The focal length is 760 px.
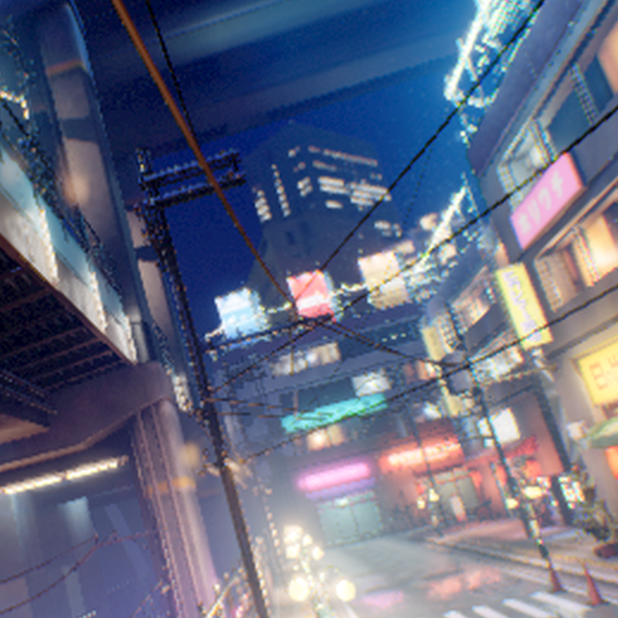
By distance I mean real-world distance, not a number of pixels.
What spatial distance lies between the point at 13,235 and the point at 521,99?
13.9 meters

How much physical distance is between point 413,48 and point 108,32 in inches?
652

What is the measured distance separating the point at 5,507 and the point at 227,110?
23878mm

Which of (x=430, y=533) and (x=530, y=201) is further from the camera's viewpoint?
(x=430, y=533)

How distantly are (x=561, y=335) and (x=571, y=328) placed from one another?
2.48 feet

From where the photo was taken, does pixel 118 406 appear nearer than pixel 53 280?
No

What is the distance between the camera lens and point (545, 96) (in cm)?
2079

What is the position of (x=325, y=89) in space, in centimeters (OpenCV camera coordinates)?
(45, -1192, 4350)

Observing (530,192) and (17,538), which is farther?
(17,538)

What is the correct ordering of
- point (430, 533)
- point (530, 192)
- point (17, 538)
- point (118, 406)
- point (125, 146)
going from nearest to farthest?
point (530, 192), point (118, 406), point (17, 538), point (125, 146), point (430, 533)

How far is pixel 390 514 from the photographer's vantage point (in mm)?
56749

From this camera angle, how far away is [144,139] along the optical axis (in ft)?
137

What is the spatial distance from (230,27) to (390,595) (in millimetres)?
24766

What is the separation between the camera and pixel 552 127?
2216 centimetres

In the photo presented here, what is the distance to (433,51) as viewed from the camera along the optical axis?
43593 millimetres

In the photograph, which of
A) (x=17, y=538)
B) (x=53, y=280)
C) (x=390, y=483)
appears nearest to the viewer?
(x=53, y=280)

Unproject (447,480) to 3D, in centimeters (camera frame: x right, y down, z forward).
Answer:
(932, 1256, 5836)

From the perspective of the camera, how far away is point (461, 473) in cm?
6140

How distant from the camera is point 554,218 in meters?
21.6

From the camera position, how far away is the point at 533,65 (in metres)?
20.6

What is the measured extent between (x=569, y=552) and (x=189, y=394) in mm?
20811

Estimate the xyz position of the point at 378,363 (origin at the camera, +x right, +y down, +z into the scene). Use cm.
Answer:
(457, 424, 5982)

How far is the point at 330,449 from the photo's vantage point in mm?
58037
